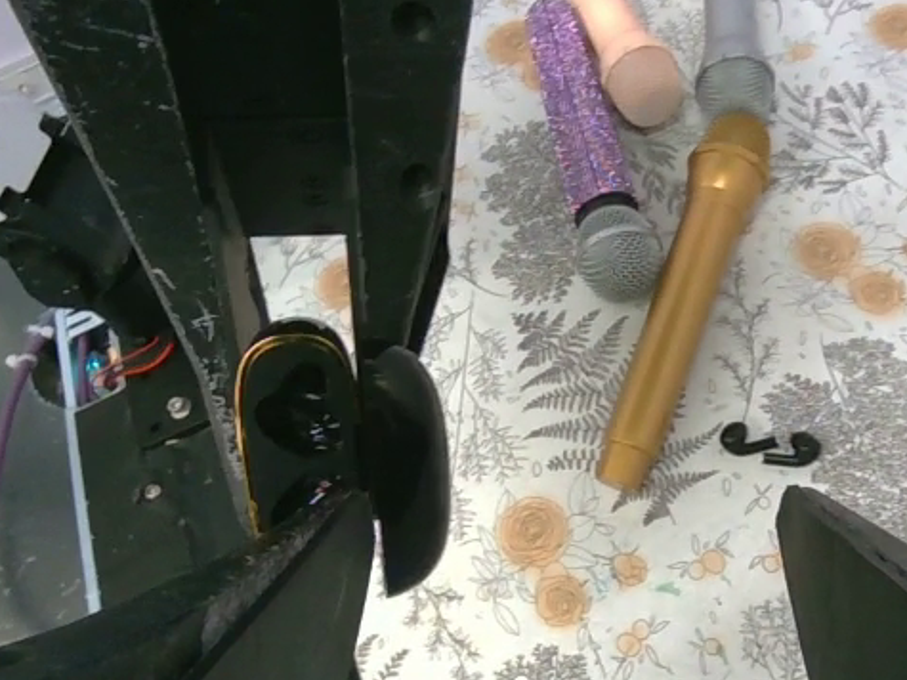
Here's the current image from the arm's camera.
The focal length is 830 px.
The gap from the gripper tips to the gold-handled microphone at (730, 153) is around 376 millimetres.
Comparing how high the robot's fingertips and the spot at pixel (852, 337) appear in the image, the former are lower.
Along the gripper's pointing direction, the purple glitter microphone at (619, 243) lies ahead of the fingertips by 283 millimetres.
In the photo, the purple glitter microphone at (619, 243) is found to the right of the gripper.
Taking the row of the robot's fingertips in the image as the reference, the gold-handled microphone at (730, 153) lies above it.
